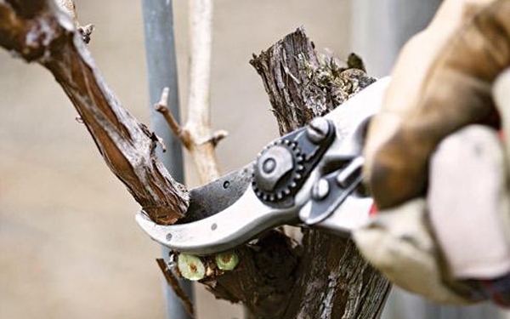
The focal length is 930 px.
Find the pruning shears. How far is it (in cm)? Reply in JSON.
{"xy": [284, 185], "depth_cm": 36.3}
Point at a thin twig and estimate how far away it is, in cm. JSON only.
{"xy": [172, 119], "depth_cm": 49.9}
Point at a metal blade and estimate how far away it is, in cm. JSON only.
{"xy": [219, 226], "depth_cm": 39.2}
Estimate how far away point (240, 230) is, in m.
0.38
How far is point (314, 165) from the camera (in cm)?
36.1
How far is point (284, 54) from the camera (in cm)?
44.5
